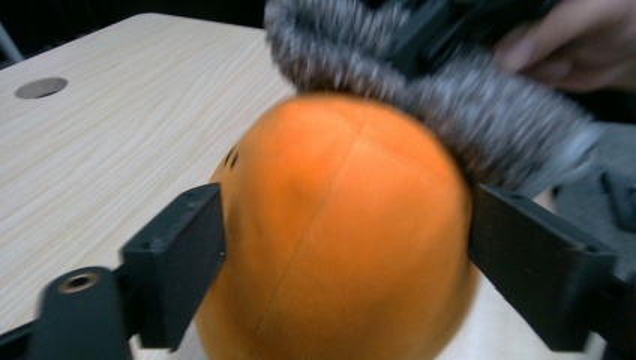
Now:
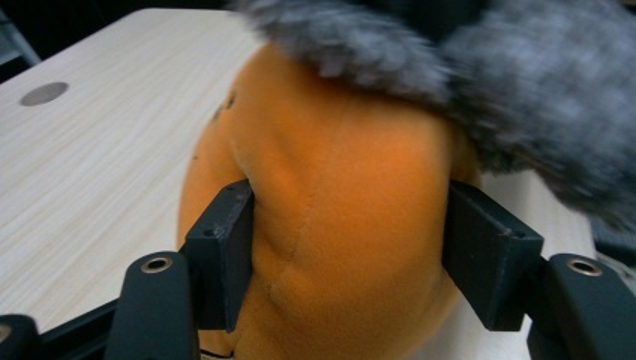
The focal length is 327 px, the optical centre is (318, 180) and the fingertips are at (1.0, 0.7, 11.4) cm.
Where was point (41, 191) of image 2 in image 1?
[42, 186]
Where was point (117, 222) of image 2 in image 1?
[124, 223]
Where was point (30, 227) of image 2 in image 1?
[31, 222]
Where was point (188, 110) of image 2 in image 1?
[194, 118]
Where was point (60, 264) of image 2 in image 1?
[65, 262]
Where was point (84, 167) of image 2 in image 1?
[88, 166]
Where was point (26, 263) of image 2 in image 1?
[28, 258]
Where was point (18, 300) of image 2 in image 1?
[21, 295]
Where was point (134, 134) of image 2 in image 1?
[139, 137]
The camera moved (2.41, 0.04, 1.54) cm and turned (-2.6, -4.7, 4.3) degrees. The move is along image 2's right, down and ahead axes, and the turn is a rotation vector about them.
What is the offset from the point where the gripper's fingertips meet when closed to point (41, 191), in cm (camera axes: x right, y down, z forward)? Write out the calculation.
In image 1: (42, 186)
Lens distortion: small
With the camera's turn undone = (42, 186) rotated by (2.6, 4.7, -4.3) degrees = (86, 190)
Shift in x = 86 − 41 = 45 px
Pixels from centre = 86 − 318 = -232 px
Depth = (focal length × move right − pixels from centre × move ahead) / shift = (327 × 2.41 − (-232) × 1.54) / 45 = (788.07 − (-357.28)) / 45 = 1145.35 / 45 = 25.5 cm
Right of the camera ≈ -21.9 cm
Down from the camera ≈ 0.9 cm
From the fingertips = (right, down, depth) − fingertips = (-21.9, 0.9, 25.5) − (1.0, 0.7, 11.4) = (-22.9, 0.2, 14.1) cm
Between the fingers? no
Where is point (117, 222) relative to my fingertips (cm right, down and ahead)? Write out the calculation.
In image 1: (124, 223)
Lens distortion: small
With the camera's turn undone = (124, 223) rotated by (2.6, 4.7, -4.3) degrees = (163, 219)
Shift in x = 163 − 117 = 46 px
Pixels from centre = 163 − 318 = -155 px
Depth = (focal length × move right − pixels from centre × move ahead) / shift = (327 × 2.41 − (-155) × 1.54) / 46 = (788.07 − (-238.7)) / 46 = 1026.77 / 46 = 22.3 cm
Right of the camera = (x − centre x) × depth / focal length = (117 − 318) × 22.3 / 327 = -13.7 cm
Down from the camera = (y − centre y) × depth / focal length = (222 − 180) × 22.3 / 327 = 2.9 cm
From the fingertips = (right, down, depth) − fingertips = (-13.7, 2.9, 22.3) − (1.0, 0.7, 11.4) = (-14.7, 2.2, 10.9) cm
Between the fingers? no
